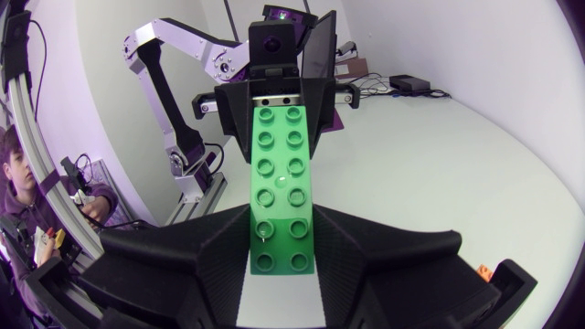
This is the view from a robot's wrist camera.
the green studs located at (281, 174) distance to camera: 11.4 cm
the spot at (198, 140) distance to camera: 42.4 cm
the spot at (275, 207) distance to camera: 10.6 cm
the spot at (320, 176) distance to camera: 46.3 cm
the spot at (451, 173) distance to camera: 33.5 cm
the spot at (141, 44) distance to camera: 28.0 cm
